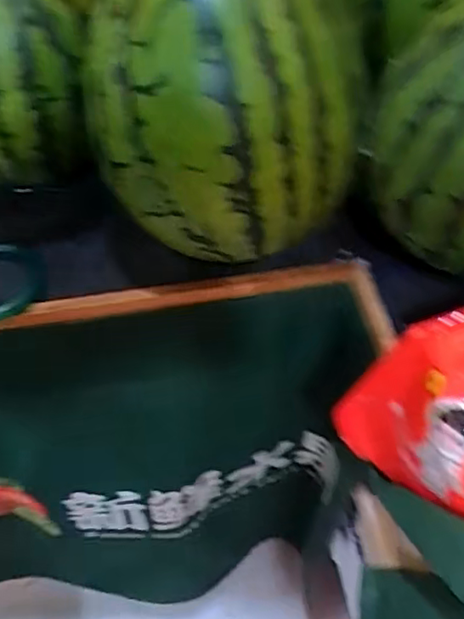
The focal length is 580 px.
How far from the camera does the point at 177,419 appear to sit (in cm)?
84.8

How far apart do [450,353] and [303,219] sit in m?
0.20

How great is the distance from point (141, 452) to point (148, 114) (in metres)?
0.54

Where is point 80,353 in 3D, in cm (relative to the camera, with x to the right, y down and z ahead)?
(-18.5, 5.3, 71.5)

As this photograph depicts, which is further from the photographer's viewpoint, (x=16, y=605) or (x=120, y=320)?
(x=16, y=605)

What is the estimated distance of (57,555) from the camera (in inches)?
52.94

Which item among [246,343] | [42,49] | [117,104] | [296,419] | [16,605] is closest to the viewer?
[117,104]

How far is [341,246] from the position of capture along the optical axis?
0.69 meters

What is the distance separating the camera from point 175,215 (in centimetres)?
55.4

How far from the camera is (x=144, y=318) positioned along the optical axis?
67.9 centimetres

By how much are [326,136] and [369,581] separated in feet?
1.22

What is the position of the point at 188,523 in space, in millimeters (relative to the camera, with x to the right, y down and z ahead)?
(-76, 371, 1030)

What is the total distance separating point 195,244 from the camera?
0.59 meters

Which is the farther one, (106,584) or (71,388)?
(106,584)

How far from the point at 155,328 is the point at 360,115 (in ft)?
1.08

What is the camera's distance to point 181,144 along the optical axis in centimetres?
49.0

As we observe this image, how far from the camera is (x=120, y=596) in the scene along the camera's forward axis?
1369mm

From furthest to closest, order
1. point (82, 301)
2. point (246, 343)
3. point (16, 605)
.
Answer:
point (16, 605) → point (246, 343) → point (82, 301)

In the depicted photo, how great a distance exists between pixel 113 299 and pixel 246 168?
0.817ft

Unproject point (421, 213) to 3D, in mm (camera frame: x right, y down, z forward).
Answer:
(165, -84, 506)

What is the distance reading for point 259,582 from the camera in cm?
134.2

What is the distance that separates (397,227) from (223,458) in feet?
1.70
